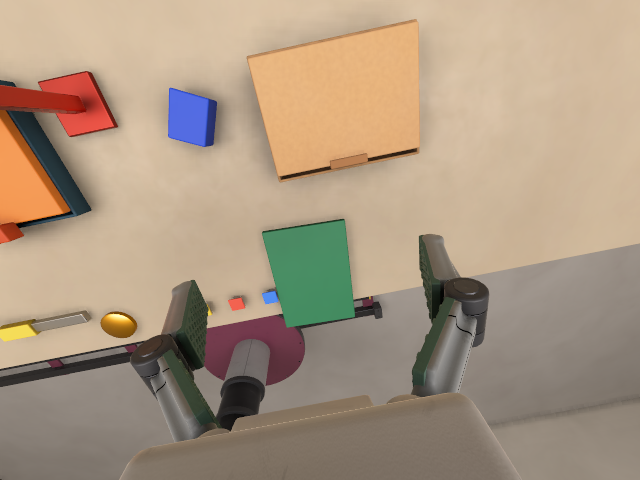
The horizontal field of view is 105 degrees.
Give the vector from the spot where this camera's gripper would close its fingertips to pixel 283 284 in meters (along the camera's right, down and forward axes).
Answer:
(-0.051, 0.049, 0.229)

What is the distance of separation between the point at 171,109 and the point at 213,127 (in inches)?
1.72

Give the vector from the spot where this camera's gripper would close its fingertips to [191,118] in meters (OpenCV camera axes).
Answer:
(-0.132, -0.152, 0.108)

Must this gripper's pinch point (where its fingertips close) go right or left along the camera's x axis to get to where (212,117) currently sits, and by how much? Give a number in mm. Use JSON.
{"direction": "left", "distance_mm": 116}

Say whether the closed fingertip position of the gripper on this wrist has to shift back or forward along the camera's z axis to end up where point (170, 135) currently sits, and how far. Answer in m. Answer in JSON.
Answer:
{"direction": "forward", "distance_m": 0.114}

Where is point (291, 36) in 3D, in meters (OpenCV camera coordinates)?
(-0.031, -0.219, 0.265)

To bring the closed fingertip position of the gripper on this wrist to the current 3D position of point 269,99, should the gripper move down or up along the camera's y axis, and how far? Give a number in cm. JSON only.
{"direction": "up", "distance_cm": 15.3}

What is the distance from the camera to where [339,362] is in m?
1.54

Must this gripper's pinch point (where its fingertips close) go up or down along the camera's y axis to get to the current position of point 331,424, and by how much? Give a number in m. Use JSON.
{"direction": "down", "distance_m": 0.017}

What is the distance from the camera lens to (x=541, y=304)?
4.741ft

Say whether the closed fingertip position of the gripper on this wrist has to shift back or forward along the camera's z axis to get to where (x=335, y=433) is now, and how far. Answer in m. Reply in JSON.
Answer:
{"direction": "back", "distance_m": 0.107}

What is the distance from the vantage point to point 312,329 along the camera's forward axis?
141.3cm

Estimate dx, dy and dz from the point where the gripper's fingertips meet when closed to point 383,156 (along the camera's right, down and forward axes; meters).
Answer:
(0.078, -0.115, 0.121)

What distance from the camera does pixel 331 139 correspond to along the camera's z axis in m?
0.25

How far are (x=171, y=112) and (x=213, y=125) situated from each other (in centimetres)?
4.3

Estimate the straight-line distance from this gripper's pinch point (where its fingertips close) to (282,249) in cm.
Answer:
21.0

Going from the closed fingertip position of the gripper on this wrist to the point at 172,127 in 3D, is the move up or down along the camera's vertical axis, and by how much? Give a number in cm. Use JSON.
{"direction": "up", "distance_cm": 14.3}

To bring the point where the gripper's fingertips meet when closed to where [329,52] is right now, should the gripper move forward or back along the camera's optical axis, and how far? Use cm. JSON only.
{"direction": "forward", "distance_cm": 6.3}

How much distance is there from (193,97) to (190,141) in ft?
0.14

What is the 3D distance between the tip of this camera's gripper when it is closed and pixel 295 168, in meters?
0.14
